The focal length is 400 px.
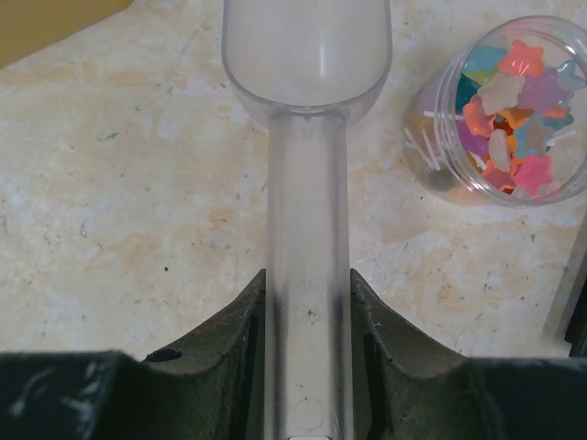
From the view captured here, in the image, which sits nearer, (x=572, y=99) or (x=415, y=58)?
(x=572, y=99)

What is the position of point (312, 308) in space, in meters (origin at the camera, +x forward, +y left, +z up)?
(0.113, -0.006, -0.025)

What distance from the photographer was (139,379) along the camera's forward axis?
1.49 inches

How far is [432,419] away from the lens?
1.77 inches

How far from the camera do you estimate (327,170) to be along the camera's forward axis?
0.124 meters

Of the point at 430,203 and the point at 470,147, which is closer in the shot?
the point at 470,147

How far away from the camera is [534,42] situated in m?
0.178

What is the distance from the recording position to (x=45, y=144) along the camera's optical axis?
217 millimetres

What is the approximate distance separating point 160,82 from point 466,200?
180mm

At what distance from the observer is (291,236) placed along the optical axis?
0.119 metres

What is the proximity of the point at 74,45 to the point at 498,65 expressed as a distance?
0.216 meters

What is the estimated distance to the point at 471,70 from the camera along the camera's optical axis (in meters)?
0.182

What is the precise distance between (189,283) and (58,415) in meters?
0.194

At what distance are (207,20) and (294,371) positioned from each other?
19.3 cm

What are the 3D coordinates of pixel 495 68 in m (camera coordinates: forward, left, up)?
(0.181, -0.096, 0.072)

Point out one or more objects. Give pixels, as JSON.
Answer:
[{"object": "clear scoop", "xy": [307, 55]}]

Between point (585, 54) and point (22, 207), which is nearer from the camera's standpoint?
point (585, 54)

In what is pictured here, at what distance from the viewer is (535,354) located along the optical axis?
0.228 m
